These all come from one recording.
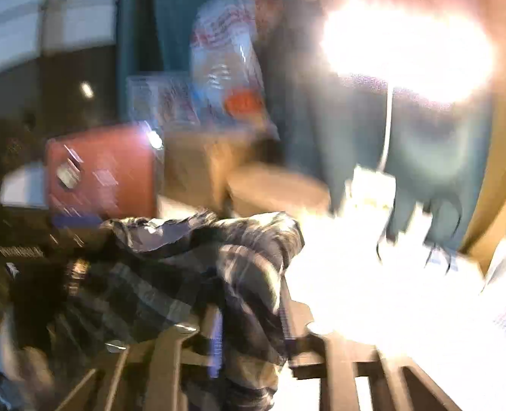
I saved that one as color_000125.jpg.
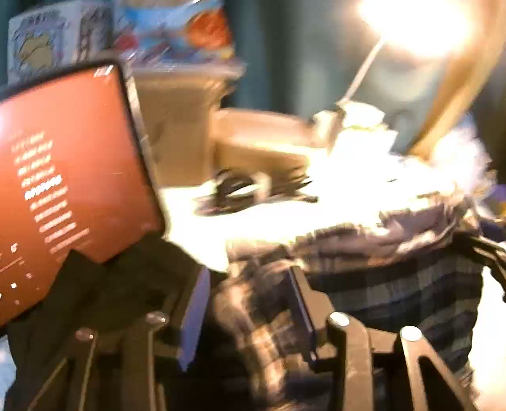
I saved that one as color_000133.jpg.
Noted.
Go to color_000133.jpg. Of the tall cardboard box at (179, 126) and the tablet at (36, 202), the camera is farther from the tall cardboard box.
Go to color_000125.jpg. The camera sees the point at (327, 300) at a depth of 10in.
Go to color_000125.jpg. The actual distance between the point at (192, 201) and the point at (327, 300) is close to 11in.
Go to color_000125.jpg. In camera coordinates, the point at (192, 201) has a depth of 17in.
